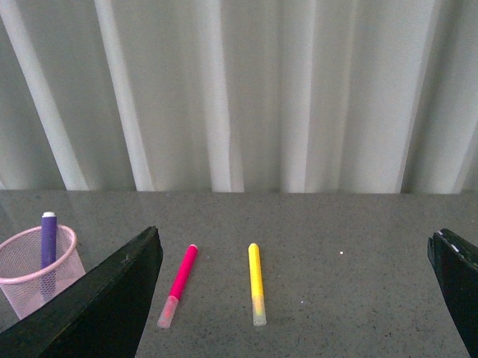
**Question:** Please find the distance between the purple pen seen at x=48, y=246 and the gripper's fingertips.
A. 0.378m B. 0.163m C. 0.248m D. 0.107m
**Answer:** A

